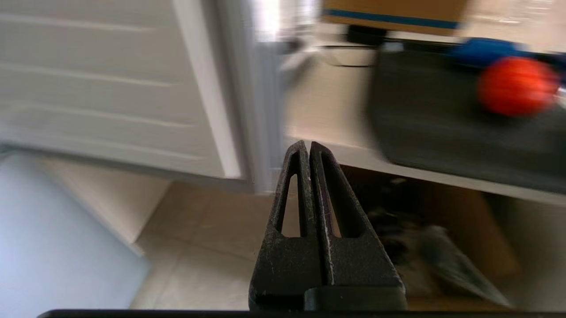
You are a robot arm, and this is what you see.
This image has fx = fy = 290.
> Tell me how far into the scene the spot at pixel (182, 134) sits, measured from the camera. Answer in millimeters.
Approx. 325 millimeters.
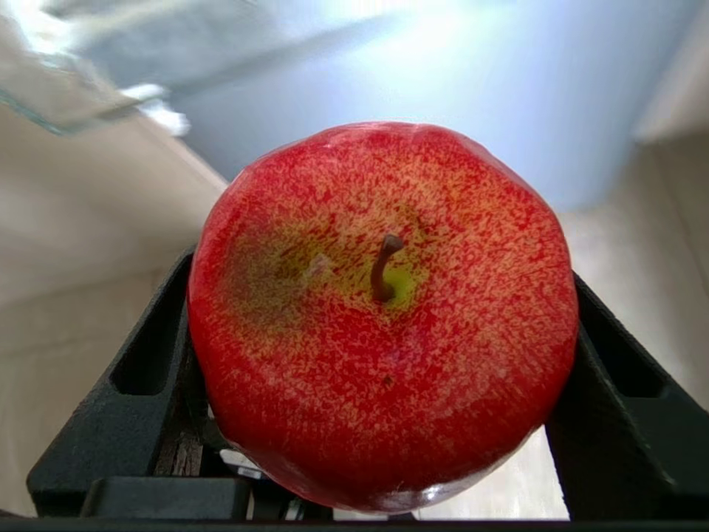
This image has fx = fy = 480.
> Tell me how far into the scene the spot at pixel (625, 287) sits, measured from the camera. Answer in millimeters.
Approx. 988 millimeters.
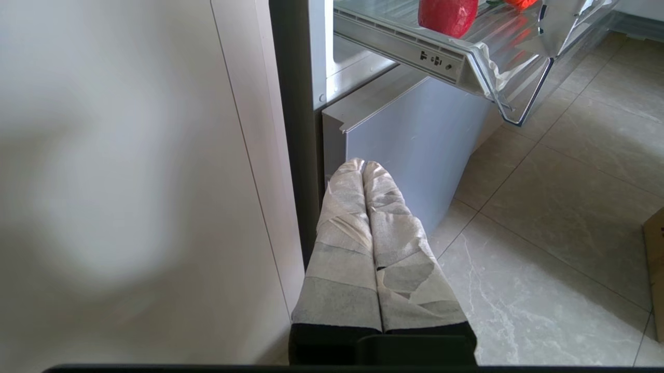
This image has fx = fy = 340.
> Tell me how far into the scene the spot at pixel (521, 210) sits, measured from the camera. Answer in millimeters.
Approx. 1377 millimeters.
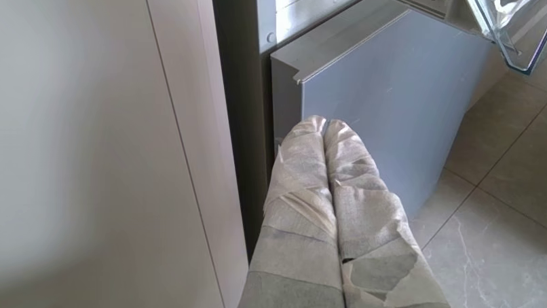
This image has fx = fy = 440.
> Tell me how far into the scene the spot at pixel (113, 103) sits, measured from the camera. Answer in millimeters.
Approx. 392 millimeters.
